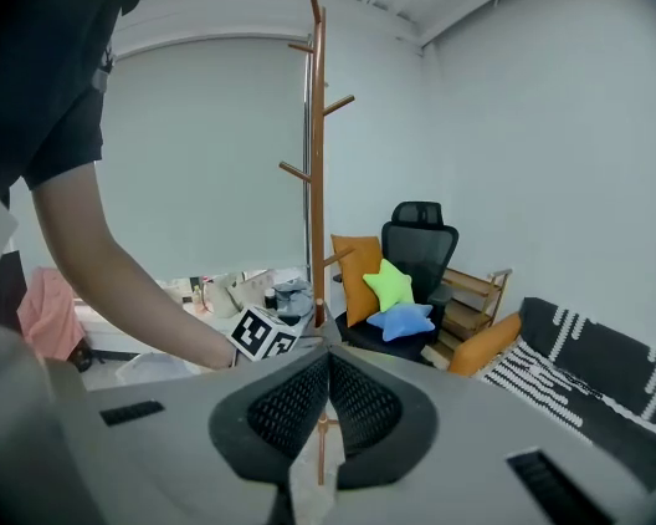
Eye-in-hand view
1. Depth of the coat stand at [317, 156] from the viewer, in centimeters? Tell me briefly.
43.1 cm, roughly.
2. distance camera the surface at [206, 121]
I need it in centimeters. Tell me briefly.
Close to 108.2 cm.
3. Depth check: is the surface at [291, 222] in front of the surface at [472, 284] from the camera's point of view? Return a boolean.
false
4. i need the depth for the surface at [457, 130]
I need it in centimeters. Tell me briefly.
Roughly 116.9 cm.
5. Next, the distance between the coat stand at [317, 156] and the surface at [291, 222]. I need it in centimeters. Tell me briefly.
My estimate is 109.7 cm.
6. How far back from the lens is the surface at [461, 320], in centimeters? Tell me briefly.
That's 106.8 cm.
